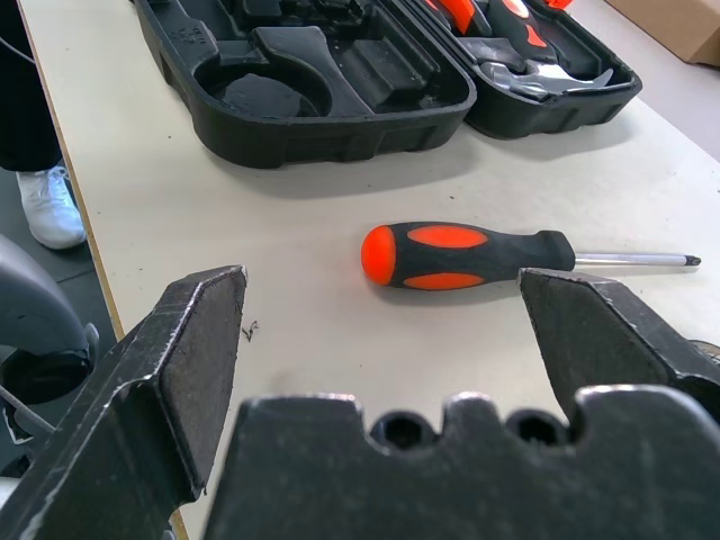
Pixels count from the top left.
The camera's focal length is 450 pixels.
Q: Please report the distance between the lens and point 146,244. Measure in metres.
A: 0.156 m.
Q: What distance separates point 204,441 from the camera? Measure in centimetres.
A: 7.1 cm.
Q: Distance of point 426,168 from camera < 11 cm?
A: No.
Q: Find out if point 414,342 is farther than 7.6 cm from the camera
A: Yes.
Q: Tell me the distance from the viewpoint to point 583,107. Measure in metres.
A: 0.256 m.
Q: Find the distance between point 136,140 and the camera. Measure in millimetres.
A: 191 mm.
